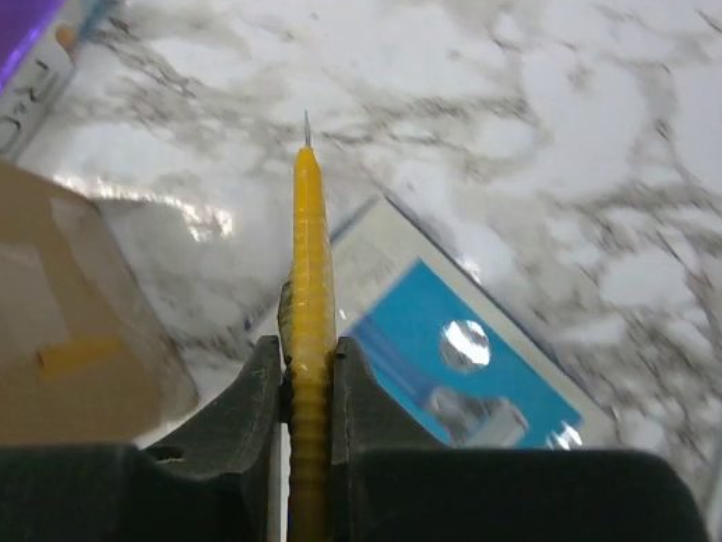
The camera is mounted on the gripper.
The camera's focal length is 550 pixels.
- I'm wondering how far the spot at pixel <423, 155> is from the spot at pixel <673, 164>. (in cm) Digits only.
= 15.5
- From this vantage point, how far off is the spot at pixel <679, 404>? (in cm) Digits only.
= 35.1
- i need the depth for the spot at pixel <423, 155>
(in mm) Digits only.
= 341
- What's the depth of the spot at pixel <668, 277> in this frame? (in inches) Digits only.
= 13.7
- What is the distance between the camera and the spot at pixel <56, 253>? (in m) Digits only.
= 0.254
